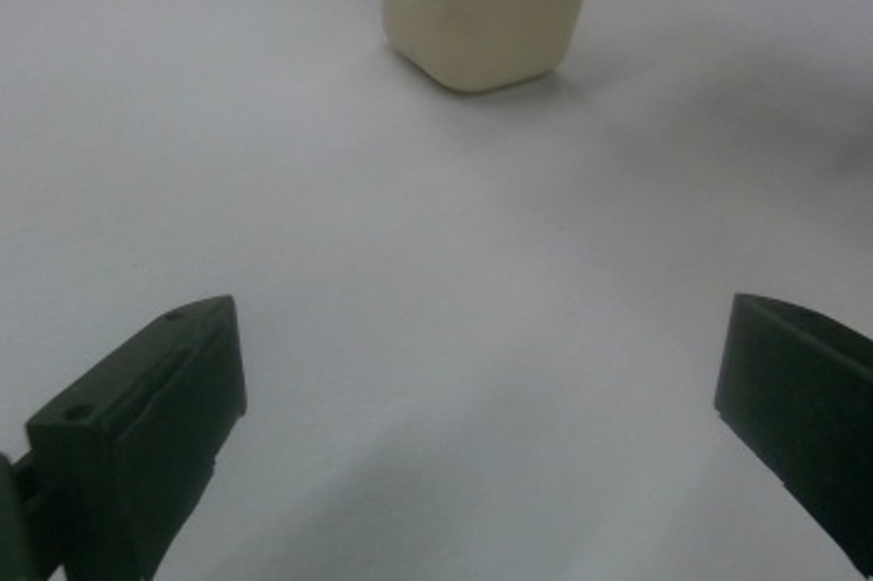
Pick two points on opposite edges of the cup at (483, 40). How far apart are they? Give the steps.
Real span ~ 9.2 cm
Opposite edges: (389, 40), (570, 40)
Apparent span = 570 - 389 = 181 px
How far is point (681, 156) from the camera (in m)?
0.252
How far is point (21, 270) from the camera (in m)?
0.171
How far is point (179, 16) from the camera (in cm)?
29.3
